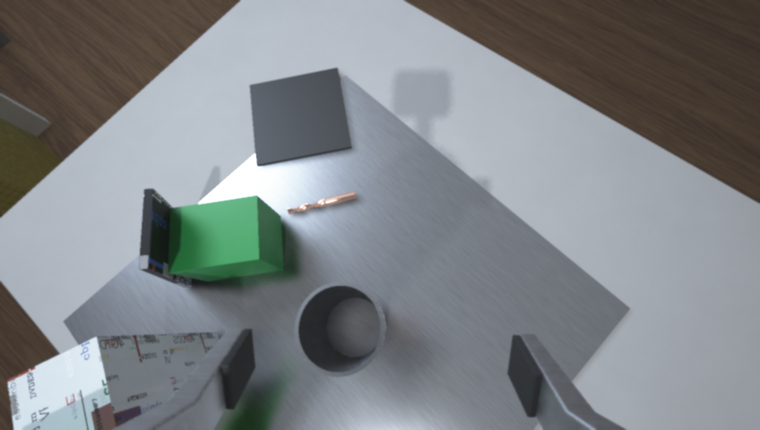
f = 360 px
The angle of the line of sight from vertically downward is 18 deg.
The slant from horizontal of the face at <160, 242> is 75 deg.
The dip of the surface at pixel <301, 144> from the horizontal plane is 0 deg.
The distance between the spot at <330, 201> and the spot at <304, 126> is 9.0 cm.
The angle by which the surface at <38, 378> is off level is 0 deg.
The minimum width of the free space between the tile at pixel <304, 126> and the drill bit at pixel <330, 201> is 4.9 cm.
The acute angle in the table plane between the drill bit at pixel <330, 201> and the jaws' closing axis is 15 deg.
